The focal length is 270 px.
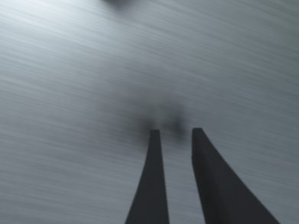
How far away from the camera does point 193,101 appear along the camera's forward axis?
4.76 inches

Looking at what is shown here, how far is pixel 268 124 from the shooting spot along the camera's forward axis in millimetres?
130

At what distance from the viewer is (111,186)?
12.6 cm

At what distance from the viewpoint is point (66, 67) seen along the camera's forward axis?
0.108m

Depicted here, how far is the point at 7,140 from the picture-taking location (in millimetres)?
113

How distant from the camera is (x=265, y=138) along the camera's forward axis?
0.132 metres

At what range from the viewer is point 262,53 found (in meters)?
0.120

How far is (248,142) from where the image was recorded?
13.1cm

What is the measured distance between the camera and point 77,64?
0.109 meters
